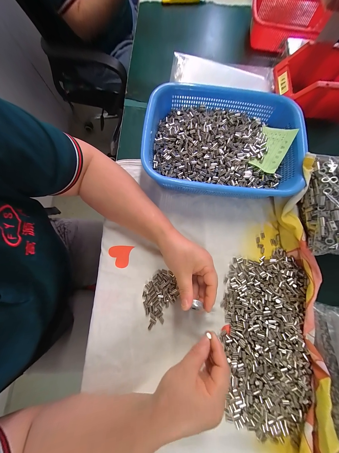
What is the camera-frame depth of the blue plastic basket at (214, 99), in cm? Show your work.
Edge pixels: (142, 133), (308, 150)
Actual size across the view ≈ 32.7 cm
Apparent size = √((308 - 142)² + (150 - 133)²) = 167 px
Focal length ≈ 150 px
Distance = focal length × actual size / apparent size = 150 × 32.7 / 167 = 29.4 cm
